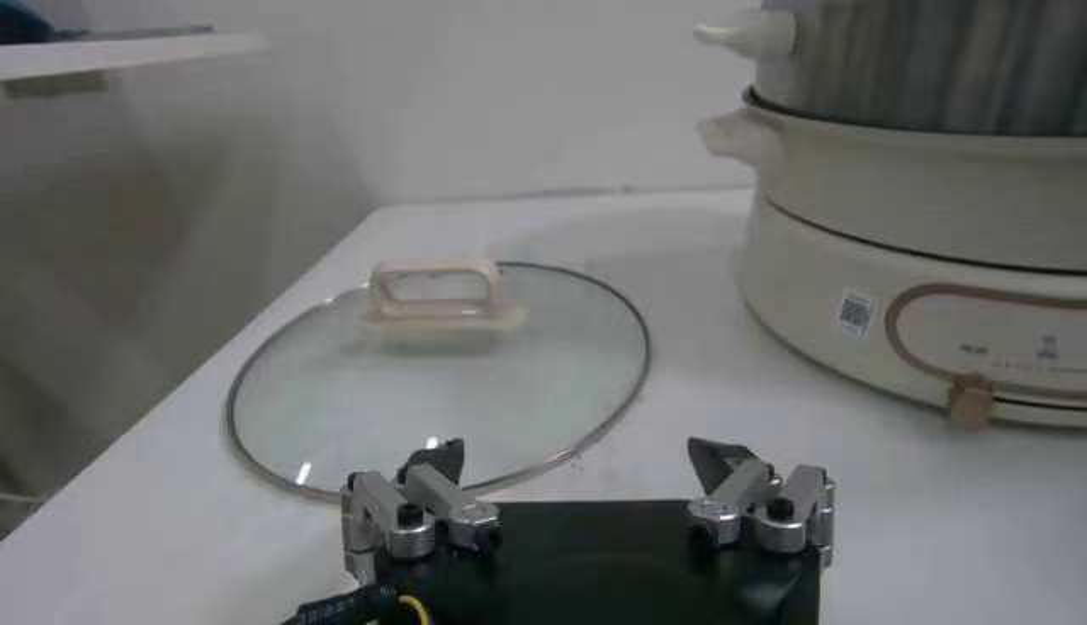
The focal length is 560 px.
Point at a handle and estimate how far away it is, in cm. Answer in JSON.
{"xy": [756, 33], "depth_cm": 30.1}
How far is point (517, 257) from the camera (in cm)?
54.4
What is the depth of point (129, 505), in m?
0.290
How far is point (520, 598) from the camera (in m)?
0.132
